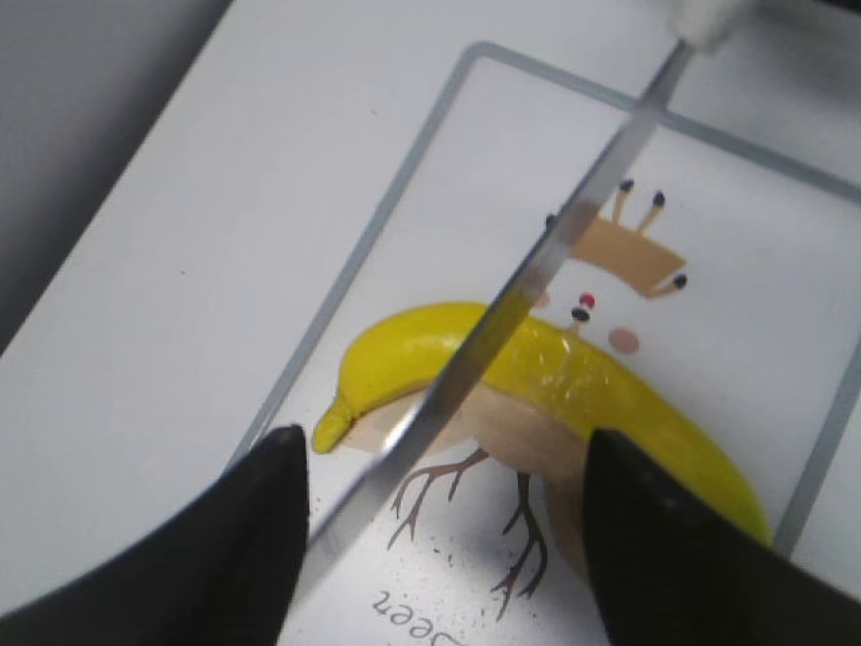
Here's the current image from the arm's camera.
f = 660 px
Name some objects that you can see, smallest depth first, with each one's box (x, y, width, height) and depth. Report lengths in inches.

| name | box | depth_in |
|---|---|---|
| yellow banana | [313, 303, 457, 239] | 10.7 |
| white cutting board | [277, 55, 584, 590] | 10.9 |

